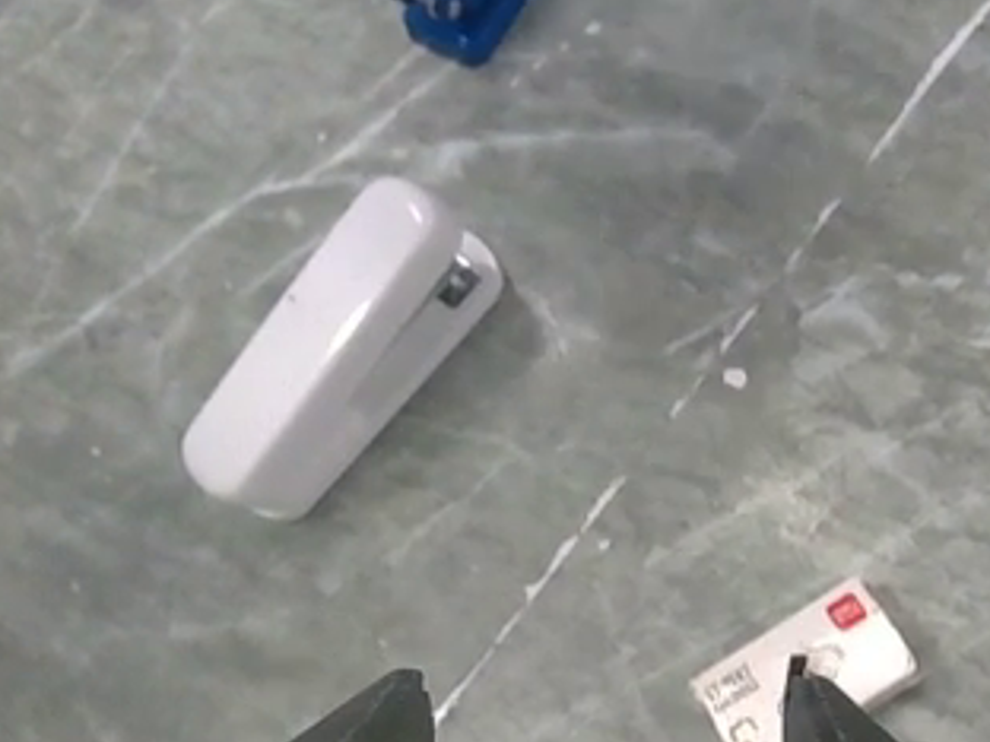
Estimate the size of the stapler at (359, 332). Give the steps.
True span ≈ 10.0 cm
Edges: (226, 499), (452, 217)
Apparent span = √((452 - 226)² + (499 - 217)²) = 361 px
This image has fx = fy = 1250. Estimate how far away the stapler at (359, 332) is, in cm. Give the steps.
Distance from the camera = focal length × true span / apparent span = 1250 × 10.0 / 361 = 34.6 cm
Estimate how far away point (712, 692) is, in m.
0.326
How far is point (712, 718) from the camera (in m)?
0.342
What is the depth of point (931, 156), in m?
0.362
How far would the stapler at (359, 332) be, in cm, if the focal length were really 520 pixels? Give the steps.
Distance from the camera = focal length × true span / apparent span = 520 × 10.0 / 361 = 14.4 cm
